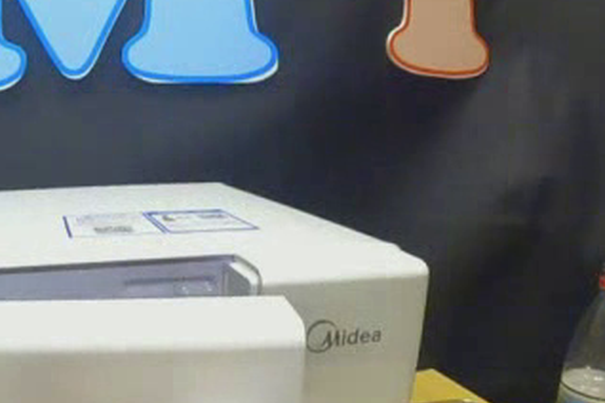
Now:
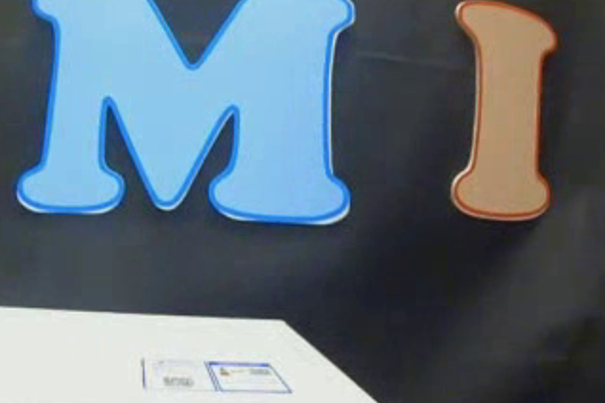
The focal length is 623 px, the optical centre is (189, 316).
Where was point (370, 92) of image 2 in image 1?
out of view
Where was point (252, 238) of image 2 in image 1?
[173, 104]
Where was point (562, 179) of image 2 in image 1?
[500, 40]
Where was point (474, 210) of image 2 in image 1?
[412, 66]
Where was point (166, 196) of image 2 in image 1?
[74, 64]
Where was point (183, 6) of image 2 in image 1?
out of view
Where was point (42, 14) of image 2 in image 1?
out of view
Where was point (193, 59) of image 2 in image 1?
out of view
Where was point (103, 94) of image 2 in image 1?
out of view
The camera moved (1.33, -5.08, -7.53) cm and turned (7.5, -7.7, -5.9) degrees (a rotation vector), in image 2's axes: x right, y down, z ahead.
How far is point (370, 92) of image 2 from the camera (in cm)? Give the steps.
Match in image 1: out of view, so can't triangulate
Depth by eye ≈ 61.1 cm
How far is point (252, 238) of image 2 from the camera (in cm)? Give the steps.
Match in image 1: (173, 104)
Lens distortion: too large to triangulate
Depth by eye ≈ 63.6 cm
